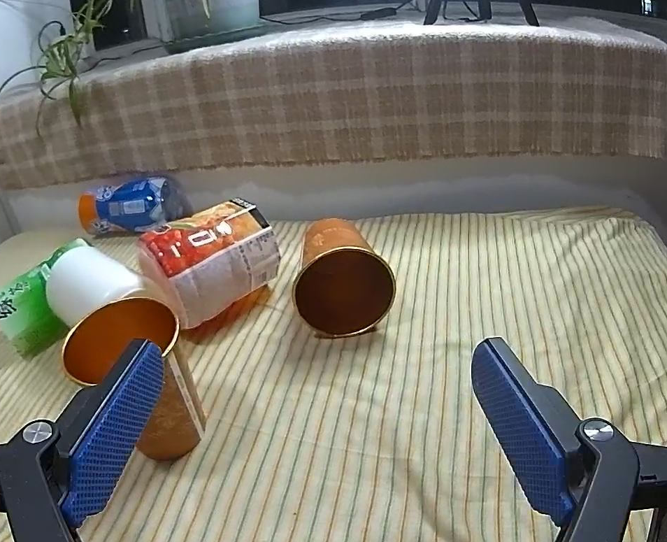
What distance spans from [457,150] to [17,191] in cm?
63.1

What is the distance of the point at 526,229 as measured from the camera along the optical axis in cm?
39.1

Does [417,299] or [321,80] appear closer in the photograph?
[417,299]

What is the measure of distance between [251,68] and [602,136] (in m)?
0.380

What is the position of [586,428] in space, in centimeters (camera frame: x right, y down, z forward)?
(4.9, 3.2, 6.9)

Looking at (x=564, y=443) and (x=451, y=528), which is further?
(x=451, y=528)

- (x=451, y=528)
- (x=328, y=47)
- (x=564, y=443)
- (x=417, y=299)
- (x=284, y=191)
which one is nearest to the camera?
(x=564, y=443)

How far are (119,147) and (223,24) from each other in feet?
0.672

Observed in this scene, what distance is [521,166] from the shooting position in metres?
0.421

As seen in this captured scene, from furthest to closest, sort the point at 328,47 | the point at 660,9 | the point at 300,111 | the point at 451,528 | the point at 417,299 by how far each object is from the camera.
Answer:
the point at 660,9 > the point at 300,111 > the point at 328,47 > the point at 417,299 > the point at 451,528

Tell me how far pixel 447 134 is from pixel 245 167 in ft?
0.732

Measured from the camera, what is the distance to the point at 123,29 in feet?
3.093

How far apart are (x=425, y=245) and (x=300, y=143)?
0.549 ft

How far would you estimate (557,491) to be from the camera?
0.204 ft

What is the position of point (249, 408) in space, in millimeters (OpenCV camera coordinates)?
(-54, 91, 269)

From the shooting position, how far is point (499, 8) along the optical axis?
0.919 meters

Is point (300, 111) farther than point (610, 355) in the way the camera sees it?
Yes

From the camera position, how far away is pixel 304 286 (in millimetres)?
311

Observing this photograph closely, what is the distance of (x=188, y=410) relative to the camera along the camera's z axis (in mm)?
231

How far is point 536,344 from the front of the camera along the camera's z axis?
11.01 inches

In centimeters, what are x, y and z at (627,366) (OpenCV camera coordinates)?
(20.2, 7.1, 24.2)

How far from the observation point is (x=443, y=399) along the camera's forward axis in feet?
0.850

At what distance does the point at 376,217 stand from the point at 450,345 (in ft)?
0.678
